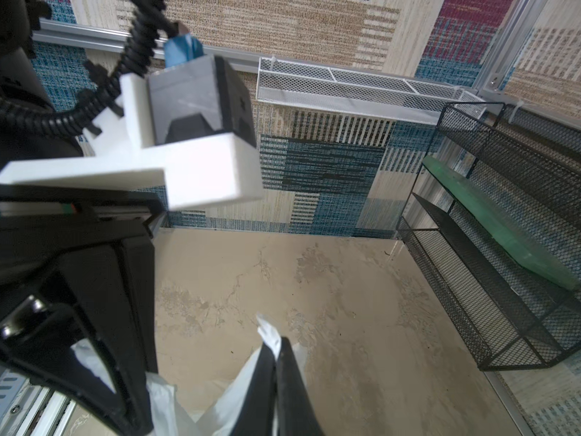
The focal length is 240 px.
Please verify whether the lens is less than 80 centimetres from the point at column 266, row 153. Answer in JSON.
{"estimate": true}
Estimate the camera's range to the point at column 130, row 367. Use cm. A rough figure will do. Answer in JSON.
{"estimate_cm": 10}
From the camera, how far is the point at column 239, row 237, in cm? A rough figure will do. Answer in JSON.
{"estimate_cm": 67}
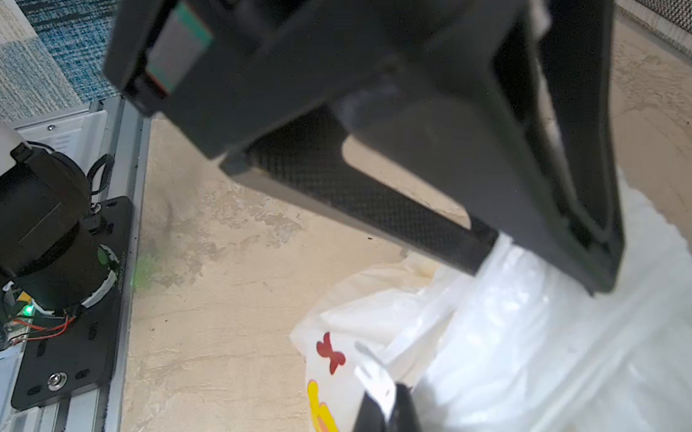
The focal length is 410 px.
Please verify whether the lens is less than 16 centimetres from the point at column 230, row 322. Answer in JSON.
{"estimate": false}
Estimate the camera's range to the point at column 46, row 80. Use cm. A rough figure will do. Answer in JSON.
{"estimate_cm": 61}
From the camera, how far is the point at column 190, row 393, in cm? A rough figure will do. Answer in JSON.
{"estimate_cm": 35}
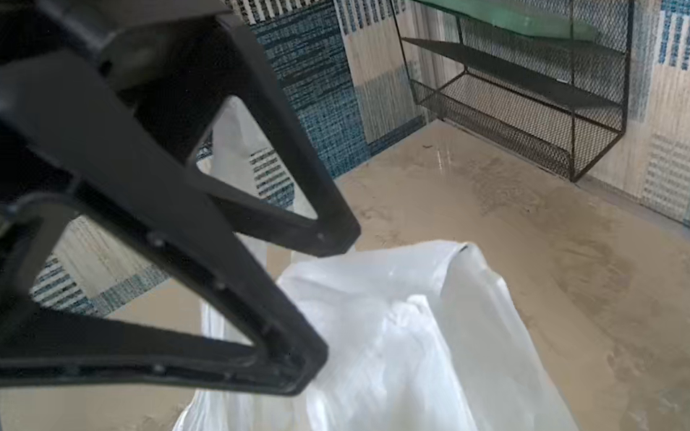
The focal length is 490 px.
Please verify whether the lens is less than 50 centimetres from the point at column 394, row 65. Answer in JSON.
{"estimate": false}
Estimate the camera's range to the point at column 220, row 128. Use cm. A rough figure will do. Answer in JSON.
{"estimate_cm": 19}
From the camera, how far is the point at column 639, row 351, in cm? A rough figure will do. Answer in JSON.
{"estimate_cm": 47}
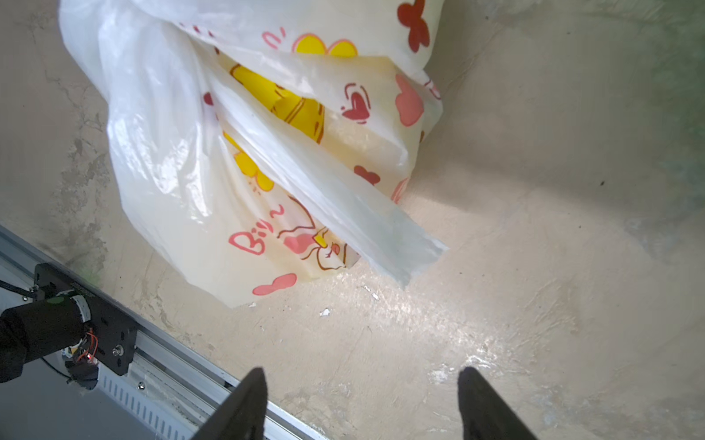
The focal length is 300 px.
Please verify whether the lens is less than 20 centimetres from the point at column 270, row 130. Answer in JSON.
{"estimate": true}
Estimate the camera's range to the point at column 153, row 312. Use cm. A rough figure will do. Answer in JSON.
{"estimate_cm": 37}
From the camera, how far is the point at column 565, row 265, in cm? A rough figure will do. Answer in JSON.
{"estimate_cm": 20}
